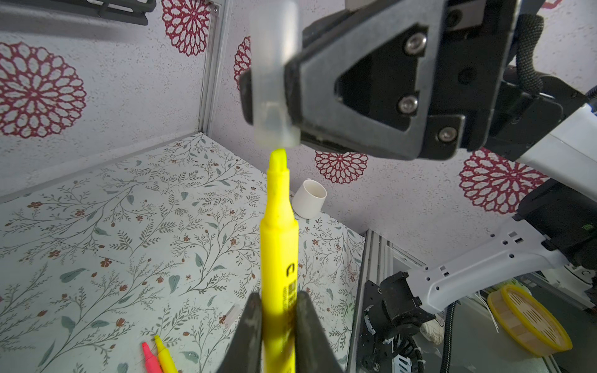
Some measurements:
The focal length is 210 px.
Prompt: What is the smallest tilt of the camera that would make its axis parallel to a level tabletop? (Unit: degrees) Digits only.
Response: 33

